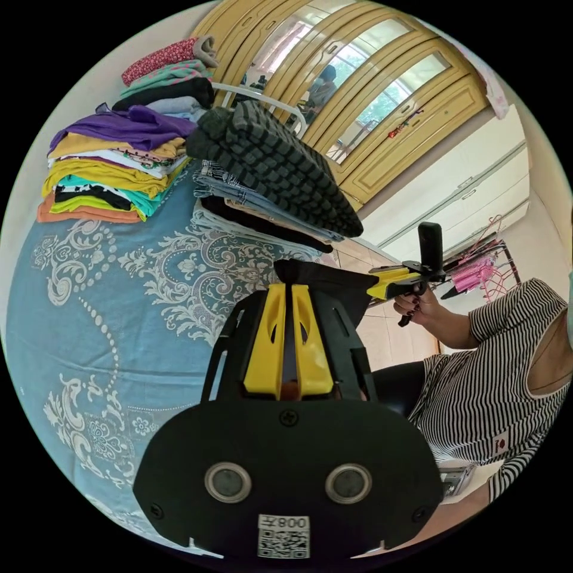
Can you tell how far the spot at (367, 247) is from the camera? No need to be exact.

2068 mm

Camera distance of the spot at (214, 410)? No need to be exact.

47 mm

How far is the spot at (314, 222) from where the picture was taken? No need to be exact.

369 mm

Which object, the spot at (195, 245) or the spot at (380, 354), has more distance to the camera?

The spot at (380, 354)

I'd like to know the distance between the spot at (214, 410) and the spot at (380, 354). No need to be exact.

1931 mm

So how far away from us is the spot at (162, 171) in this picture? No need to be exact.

221 mm

